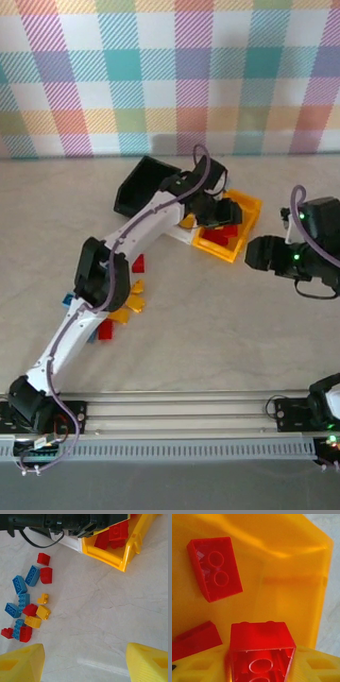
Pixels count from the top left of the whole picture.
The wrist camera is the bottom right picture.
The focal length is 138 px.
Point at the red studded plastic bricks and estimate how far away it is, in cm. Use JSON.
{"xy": [214, 568], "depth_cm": 11.2}
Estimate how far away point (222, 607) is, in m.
0.140
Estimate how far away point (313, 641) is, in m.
0.106
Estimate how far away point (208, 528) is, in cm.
11.9
